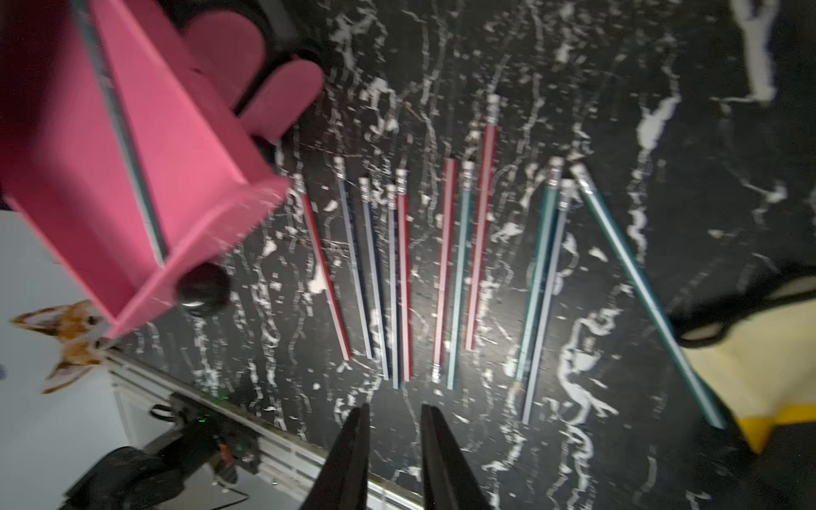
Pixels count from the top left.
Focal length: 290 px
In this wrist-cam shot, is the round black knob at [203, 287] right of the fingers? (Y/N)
N
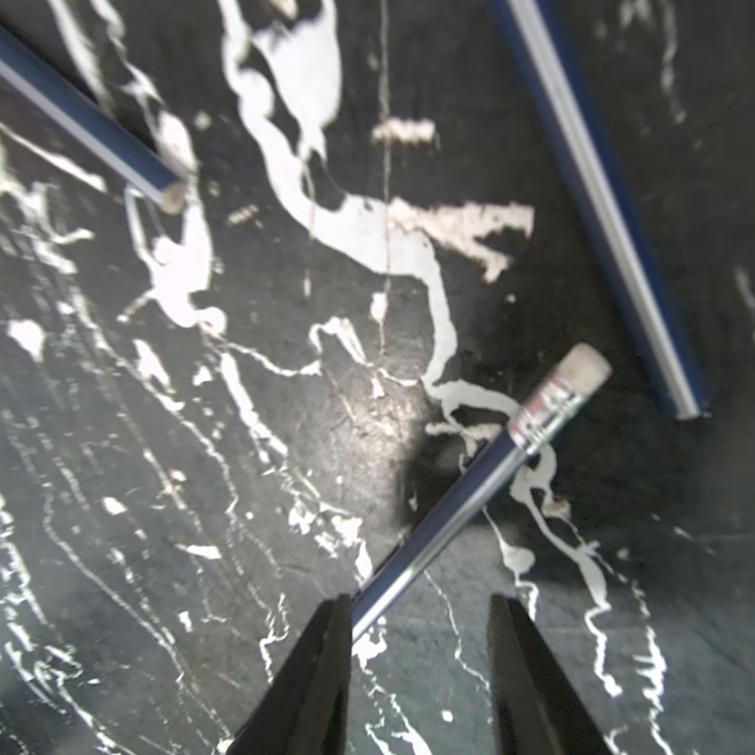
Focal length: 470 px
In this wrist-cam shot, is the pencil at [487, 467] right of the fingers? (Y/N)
Y
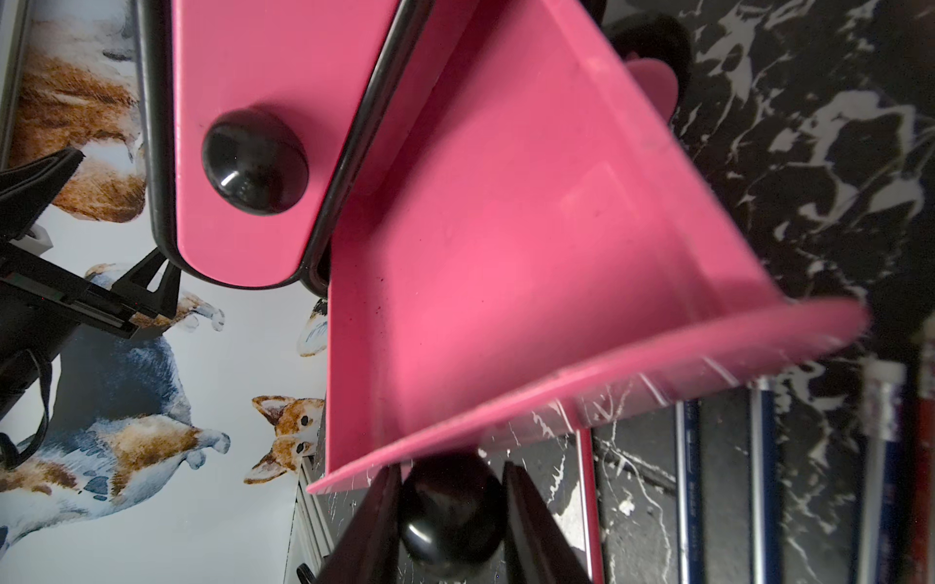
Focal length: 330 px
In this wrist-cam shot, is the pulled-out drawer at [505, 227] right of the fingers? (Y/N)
Y
